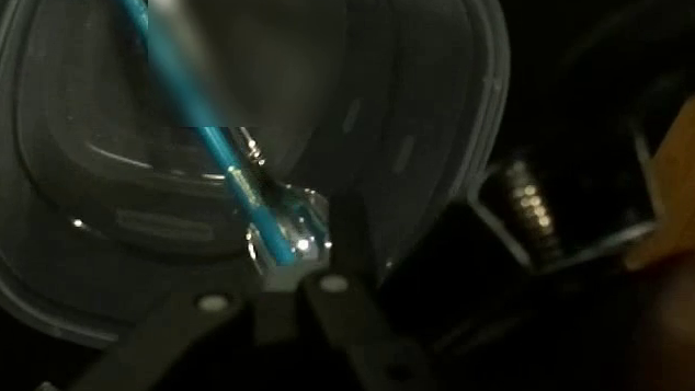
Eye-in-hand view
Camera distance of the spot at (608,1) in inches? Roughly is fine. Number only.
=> 14
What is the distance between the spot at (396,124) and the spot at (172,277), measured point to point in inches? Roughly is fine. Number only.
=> 4
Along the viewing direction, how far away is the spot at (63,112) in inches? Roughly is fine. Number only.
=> 11
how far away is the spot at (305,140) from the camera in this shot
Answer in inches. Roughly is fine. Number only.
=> 13
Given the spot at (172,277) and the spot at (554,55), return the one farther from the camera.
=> spot at (554,55)
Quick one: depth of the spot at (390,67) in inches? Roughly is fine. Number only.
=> 12
